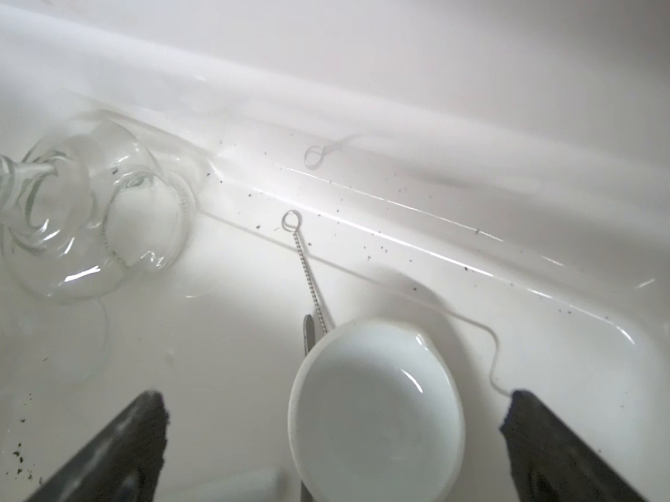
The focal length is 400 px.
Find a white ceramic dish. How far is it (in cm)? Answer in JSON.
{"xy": [376, 420], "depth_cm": 16.5}
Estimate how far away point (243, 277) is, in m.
0.197
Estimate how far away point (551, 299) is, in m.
0.162
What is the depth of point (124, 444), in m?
0.078
